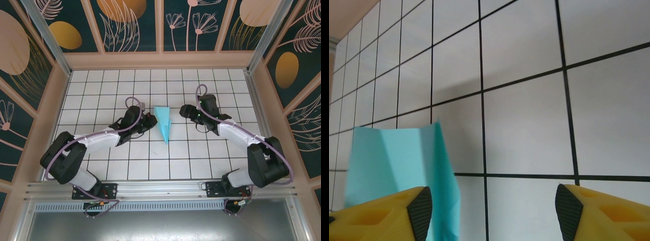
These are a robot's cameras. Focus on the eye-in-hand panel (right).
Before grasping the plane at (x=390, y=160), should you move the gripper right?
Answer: No.
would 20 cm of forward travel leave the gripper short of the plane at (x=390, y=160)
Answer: No.
